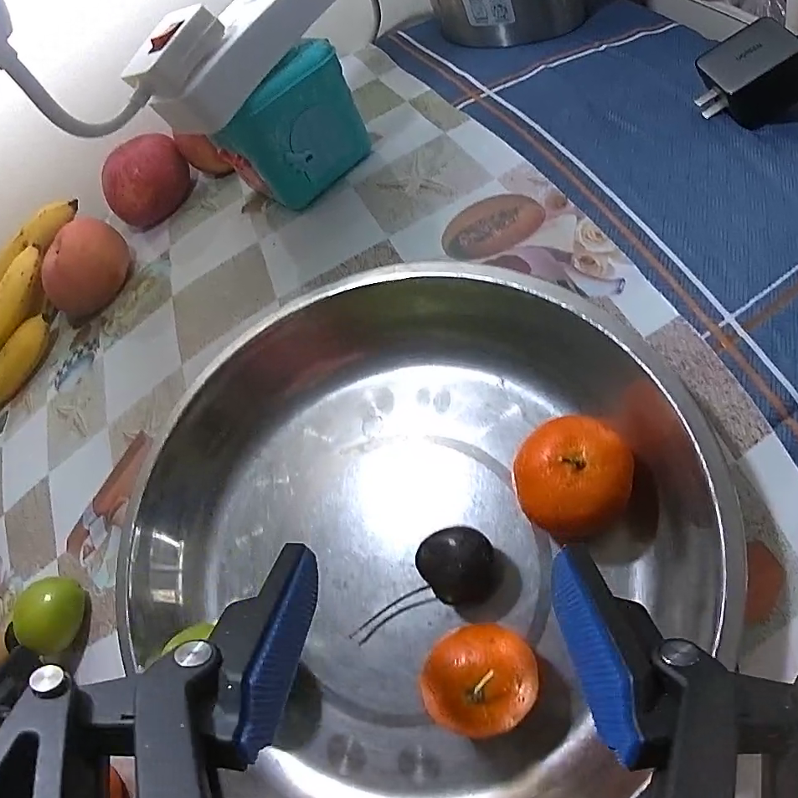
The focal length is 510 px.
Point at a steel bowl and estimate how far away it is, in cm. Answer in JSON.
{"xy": [365, 419], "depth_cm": 21.6}
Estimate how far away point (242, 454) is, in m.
0.222
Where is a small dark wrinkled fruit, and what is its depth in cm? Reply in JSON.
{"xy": [458, 563], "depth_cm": 16.3}
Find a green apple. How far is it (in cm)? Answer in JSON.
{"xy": [48, 609], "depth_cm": 19.9}
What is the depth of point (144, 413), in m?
0.262
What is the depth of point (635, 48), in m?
0.278
